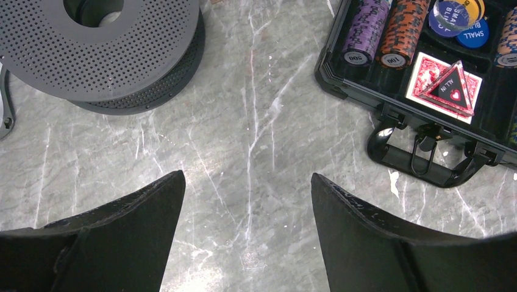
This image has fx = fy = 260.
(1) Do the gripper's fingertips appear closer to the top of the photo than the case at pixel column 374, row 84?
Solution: No
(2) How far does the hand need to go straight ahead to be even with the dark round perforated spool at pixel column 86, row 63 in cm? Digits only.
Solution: 13.2
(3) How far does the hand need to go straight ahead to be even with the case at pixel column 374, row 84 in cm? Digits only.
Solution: 16.0
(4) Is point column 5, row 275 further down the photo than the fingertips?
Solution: Yes
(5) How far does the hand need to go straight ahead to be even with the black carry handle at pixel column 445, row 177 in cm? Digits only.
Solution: 9.5
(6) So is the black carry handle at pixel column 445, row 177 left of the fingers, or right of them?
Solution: right
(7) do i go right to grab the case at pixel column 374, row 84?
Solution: Yes
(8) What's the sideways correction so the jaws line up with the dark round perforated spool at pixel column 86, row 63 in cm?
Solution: left 15.5
